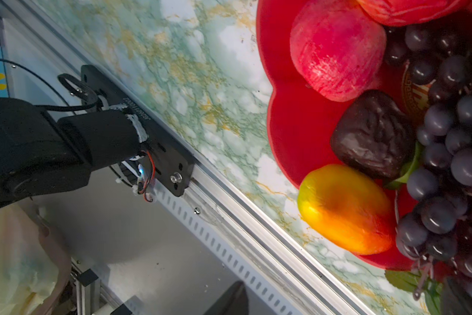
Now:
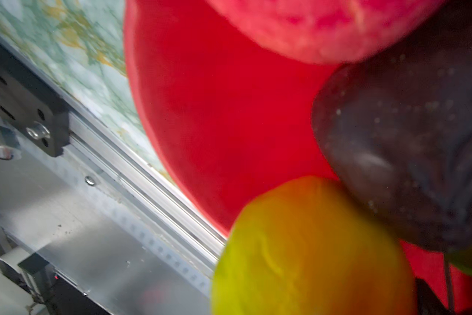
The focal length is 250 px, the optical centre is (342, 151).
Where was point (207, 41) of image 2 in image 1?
[295, 99]
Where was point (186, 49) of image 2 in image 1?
[288, 103]
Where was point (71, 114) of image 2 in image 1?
[196, 165]
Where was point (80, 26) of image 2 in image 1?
[216, 112]
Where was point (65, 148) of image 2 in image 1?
[185, 190]
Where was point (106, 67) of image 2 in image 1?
[225, 131]
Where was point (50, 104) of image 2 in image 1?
[187, 159]
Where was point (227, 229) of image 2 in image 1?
[301, 184]
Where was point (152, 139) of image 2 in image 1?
[272, 141]
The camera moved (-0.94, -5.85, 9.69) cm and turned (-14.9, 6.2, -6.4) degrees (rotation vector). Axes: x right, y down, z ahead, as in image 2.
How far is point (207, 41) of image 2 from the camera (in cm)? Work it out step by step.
Match in image 1: (295, 99)
Lens distortion: small, but non-square pixels can throw off triangulation
Depth ≈ 7.0 cm
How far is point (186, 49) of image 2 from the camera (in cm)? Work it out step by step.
Match in image 1: (288, 103)
Lens distortion: small, but non-square pixels can throw off triangulation
Depth ≈ 6.9 cm
